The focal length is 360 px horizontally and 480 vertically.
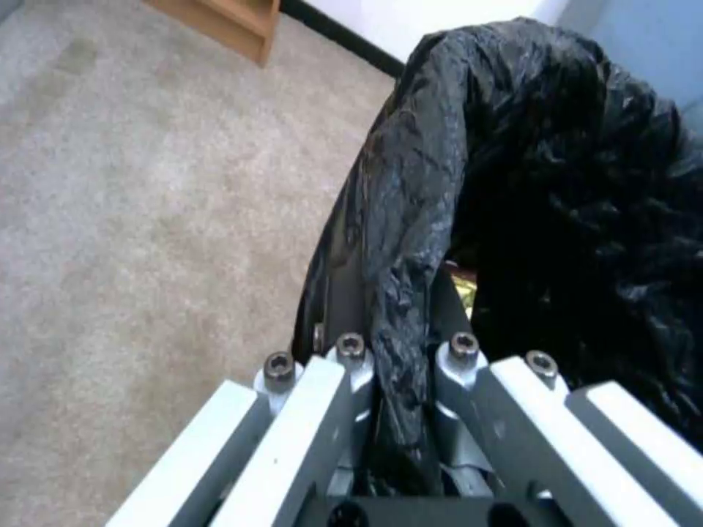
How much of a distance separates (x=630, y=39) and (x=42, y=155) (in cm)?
138.1

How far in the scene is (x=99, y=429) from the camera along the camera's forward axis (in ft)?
1.190

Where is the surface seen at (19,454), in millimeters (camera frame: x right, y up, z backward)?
(-307, -135, -326)

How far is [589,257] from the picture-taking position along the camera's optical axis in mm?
212

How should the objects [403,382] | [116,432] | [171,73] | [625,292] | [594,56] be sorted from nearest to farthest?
[403,382] < [594,56] < [625,292] < [116,432] < [171,73]

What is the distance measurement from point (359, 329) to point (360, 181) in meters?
0.042

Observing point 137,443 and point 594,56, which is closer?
point 594,56

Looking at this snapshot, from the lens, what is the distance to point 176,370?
1.399 ft

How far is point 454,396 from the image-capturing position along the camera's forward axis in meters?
0.089

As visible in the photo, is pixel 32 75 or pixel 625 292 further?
pixel 32 75

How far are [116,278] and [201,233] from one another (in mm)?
126

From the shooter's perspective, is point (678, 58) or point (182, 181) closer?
point (182, 181)

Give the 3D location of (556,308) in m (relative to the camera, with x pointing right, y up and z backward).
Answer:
(0.132, -0.024, -0.231)

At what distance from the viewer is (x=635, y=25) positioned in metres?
1.004

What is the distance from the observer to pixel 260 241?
587 millimetres

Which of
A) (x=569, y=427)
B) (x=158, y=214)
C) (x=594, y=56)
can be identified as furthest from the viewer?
(x=158, y=214)

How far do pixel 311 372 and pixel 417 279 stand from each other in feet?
0.116

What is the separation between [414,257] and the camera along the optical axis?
9.9cm

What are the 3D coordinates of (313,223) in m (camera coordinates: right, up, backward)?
(-0.073, 0.051, -0.670)

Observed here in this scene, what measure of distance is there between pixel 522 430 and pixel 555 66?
0.135m

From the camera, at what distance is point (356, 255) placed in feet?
0.371

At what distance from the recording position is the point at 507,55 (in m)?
0.144

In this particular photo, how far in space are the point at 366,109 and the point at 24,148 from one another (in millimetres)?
751
